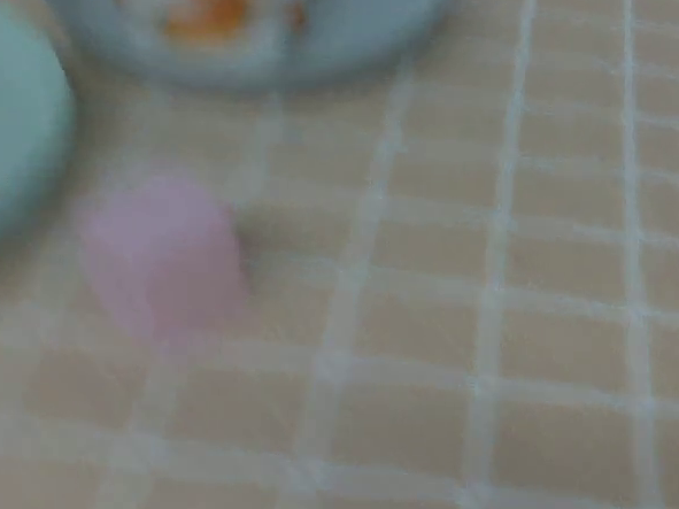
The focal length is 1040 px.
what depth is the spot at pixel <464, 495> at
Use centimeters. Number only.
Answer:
28.5
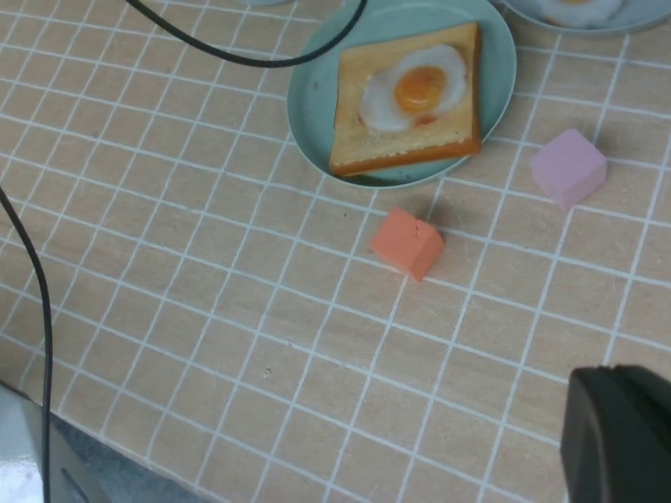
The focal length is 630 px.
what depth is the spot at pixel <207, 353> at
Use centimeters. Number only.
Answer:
50.5
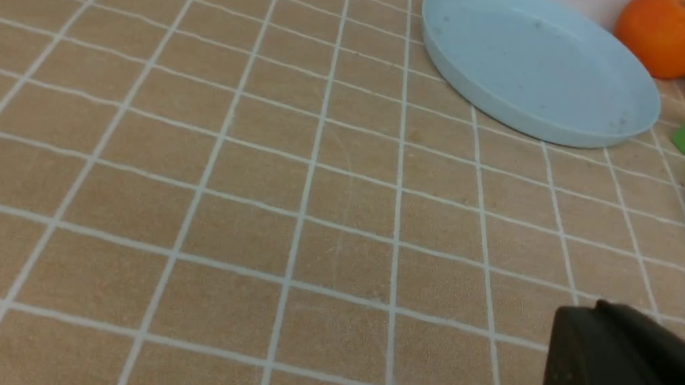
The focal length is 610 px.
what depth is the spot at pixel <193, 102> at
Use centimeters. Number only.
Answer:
30.8
